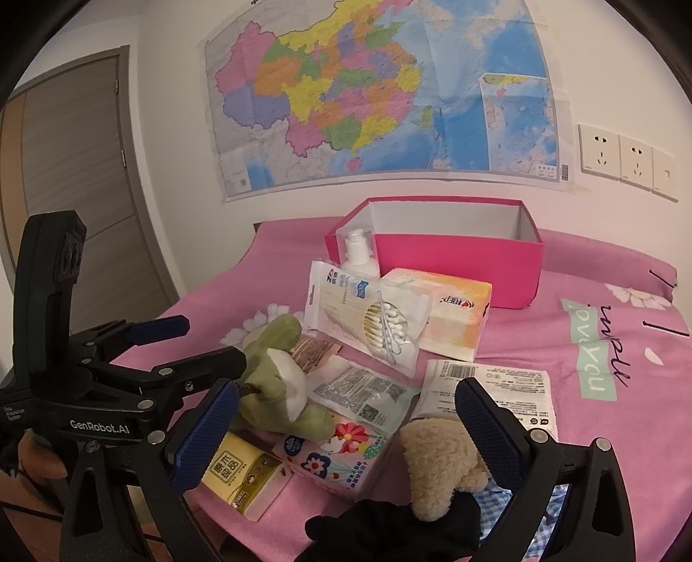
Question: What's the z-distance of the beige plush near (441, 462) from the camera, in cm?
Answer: 11.8 centimeters

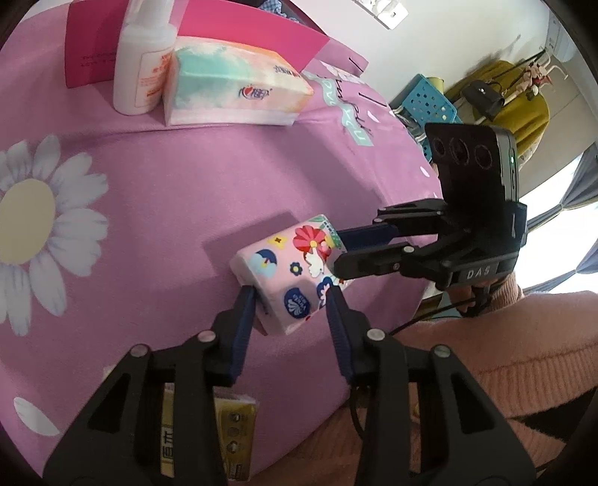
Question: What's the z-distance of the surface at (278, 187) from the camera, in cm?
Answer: 19.4 centimeters

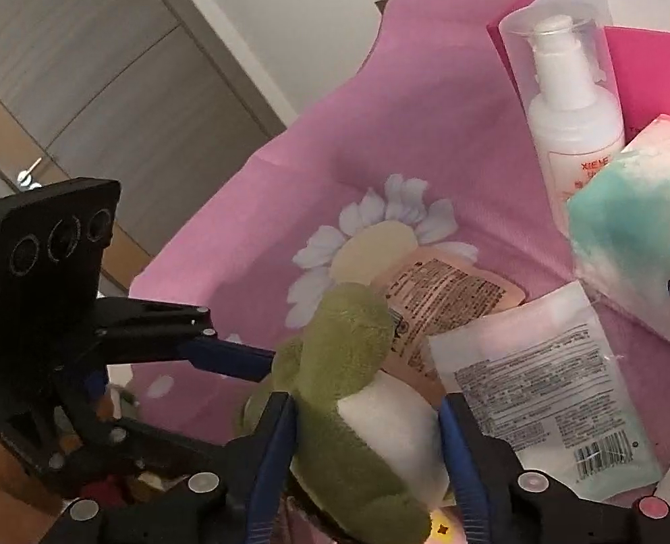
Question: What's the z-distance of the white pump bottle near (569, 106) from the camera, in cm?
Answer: 12.4 centimeters

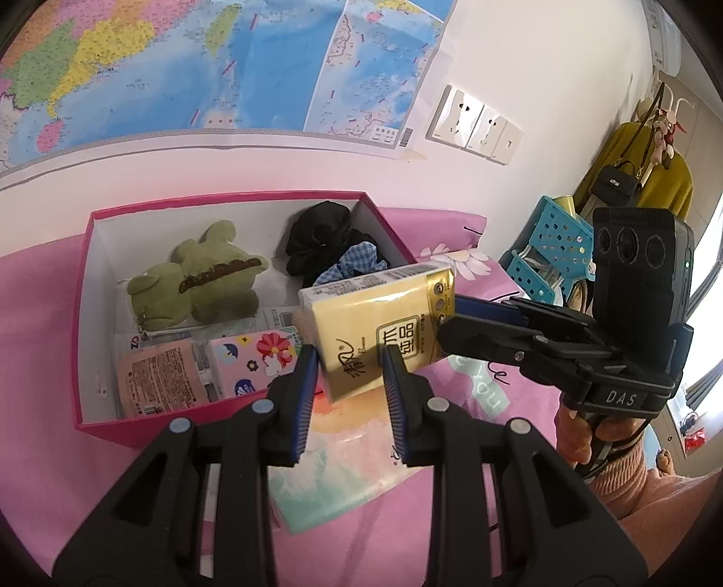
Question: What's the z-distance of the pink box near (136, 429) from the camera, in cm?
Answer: 10.1 centimeters

